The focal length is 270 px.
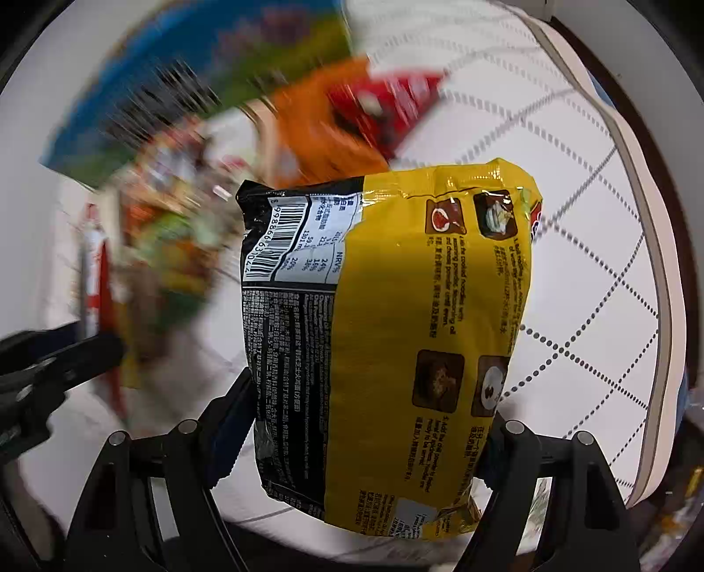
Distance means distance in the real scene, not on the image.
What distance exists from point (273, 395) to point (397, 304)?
0.178 ft

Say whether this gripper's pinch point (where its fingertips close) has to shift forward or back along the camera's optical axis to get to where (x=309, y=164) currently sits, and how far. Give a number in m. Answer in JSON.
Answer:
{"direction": "forward", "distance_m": 0.039}

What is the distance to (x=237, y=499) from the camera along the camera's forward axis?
17.9cm

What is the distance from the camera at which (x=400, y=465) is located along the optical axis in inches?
2.93

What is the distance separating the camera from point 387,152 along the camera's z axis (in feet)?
0.508

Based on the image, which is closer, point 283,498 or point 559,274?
point 283,498

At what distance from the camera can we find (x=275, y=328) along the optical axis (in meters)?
0.088

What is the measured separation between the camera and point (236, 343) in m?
0.179

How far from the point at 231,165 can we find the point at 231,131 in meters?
0.036

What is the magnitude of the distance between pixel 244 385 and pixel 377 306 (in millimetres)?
59

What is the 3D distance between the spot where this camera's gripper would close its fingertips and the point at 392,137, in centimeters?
14.5

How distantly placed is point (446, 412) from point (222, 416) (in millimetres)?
71

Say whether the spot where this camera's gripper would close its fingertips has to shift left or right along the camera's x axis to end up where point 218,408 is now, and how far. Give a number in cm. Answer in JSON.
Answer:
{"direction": "left", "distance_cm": 4.7}

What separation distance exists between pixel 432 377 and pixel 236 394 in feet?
0.222

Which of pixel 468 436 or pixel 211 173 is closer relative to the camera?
pixel 468 436

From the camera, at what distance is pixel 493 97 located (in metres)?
0.124

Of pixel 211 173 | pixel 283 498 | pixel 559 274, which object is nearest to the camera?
pixel 283 498

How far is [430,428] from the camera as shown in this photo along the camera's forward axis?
0.234 feet

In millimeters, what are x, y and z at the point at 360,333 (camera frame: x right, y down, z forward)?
(3, 10, 78)

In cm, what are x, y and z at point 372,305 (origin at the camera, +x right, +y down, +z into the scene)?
(0.6, 0.2, 7.7)

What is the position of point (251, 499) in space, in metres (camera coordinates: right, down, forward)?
(-0.085, 0.174, 0.176)

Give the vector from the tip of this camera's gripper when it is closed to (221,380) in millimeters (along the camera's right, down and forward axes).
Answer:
(-98, 26, 53)

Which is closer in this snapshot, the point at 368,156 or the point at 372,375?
the point at 372,375

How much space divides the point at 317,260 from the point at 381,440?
0.200ft

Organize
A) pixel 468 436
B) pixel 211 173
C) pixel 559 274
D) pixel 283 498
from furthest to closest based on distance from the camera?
pixel 211 173, pixel 559 274, pixel 283 498, pixel 468 436

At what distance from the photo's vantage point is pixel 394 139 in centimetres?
15.3

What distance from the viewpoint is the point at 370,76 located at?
0.502 feet
